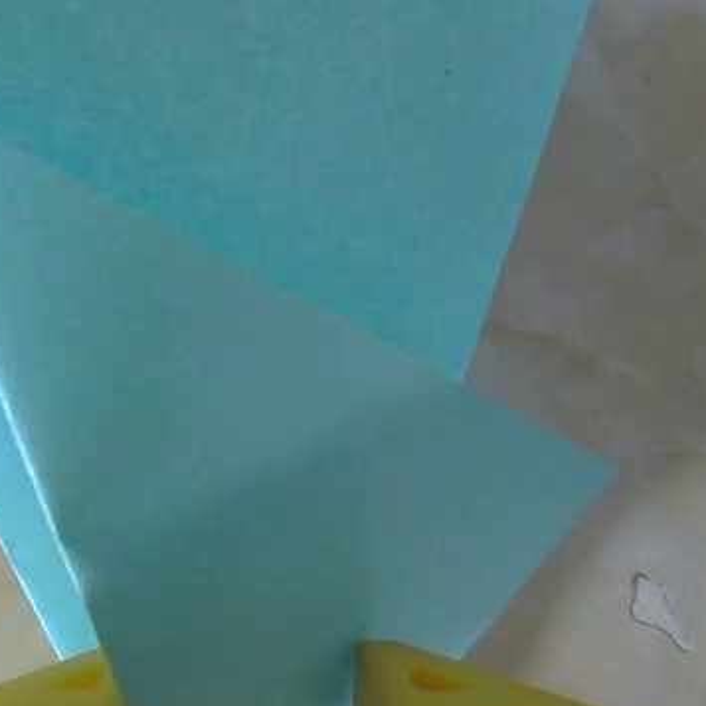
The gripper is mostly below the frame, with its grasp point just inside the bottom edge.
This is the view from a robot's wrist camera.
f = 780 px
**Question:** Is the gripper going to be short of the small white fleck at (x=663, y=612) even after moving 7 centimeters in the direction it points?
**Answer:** no

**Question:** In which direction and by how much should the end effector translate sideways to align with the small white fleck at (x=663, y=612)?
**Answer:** right by 6.9 centimeters

